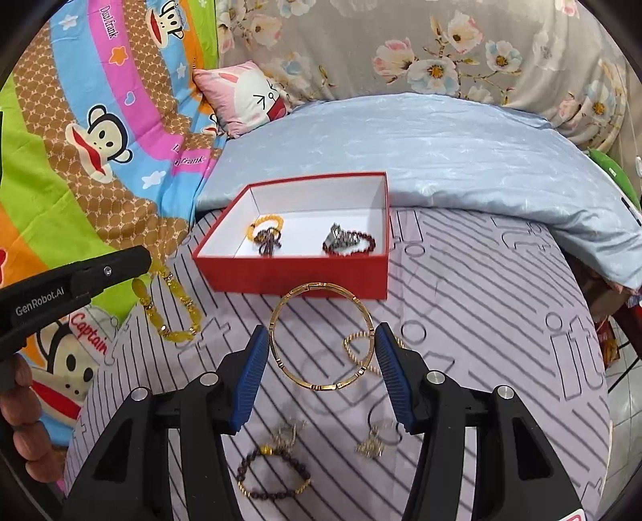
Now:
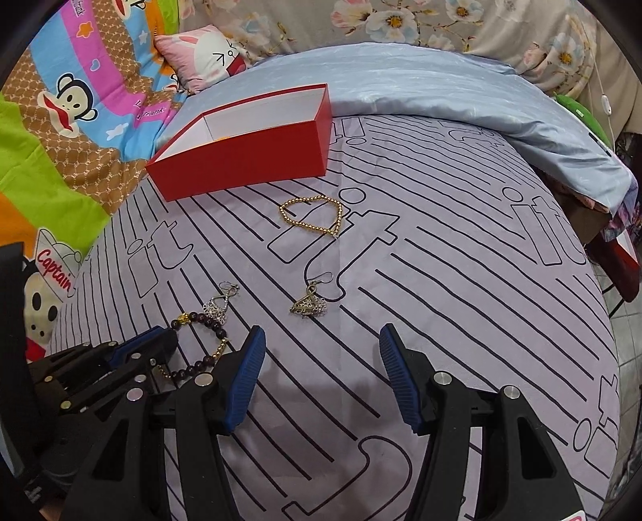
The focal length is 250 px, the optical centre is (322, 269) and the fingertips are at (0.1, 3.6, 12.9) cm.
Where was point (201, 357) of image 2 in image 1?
[277, 486]
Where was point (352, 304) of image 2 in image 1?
[407, 448]
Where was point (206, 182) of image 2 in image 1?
[261, 287]
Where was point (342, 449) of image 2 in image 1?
out of view
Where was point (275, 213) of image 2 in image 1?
[339, 345]
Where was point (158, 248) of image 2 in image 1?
[212, 352]
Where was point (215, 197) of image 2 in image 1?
[270, 304]
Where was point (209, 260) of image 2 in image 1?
[272, 386]
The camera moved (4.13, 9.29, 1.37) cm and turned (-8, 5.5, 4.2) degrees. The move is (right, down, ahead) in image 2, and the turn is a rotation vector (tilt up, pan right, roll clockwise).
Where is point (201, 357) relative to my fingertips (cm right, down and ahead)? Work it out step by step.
Same point in image 1: (277, 486)
Lens distortion: too large to triangulate
Depth by eye ≈ 15.8 cm
Right of the camera ≈ -8.8 cm
Down from the camera ≈ 6.4 cm
Offset = (right, down, depth) - fingertips = (-8.8, 6.4, 15.8) - (0.1, 3.6, 12.9) = (-8.9, 2.8, 2.9) cm
Between the fingers? no
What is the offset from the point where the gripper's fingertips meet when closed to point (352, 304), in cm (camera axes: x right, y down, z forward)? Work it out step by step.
Same point in image 1: (407, 448)
Lens distortion: too large to triangulate
Depth by eye ≈ 16.5 cm
Right of the camera = (x - centre x) · depth / focal length = (352 - 322) · 16.5 / 250 = 2.0 cm
Down from the camera = (y - centre y) · depth / focal length = (304 - 269) · 16.5 / 250 = 2.3 cm
Offset = (right, down, depth) - fingertips = (2.0, 2.3, 16.5) - (0.1, 3.6, 12.9) = (1.9, -1.3, 3.6) cm
Between the fingers? no
